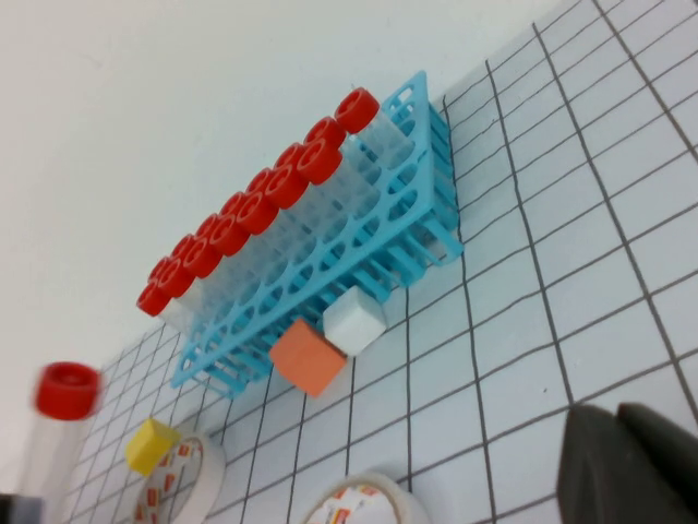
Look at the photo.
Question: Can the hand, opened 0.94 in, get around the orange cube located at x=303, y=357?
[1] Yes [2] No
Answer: [2] No

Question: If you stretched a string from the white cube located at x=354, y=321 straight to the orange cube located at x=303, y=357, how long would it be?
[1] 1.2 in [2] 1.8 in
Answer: [2] 1.8 in

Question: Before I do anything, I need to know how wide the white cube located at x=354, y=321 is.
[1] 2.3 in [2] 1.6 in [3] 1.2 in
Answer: [2] 1.6 in

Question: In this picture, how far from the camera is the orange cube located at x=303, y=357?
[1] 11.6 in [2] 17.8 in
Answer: [2] 17.8 in

